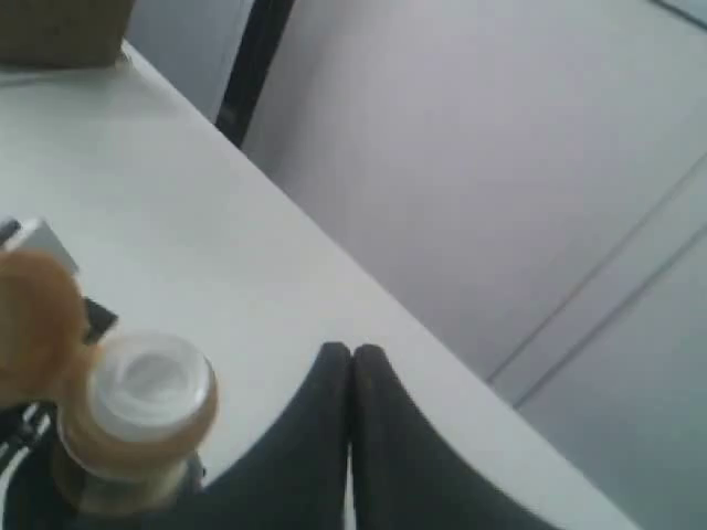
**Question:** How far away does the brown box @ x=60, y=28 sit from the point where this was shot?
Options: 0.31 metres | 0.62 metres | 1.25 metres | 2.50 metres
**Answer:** 0.62 metres

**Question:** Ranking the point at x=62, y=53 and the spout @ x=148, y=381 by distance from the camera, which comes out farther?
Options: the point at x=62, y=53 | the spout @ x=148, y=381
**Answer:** the point at x=62, y=53

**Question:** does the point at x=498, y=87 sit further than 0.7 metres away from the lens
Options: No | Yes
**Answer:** Yes

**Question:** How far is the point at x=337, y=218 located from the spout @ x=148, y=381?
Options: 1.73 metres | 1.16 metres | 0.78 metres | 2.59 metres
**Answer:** 1.16 metres

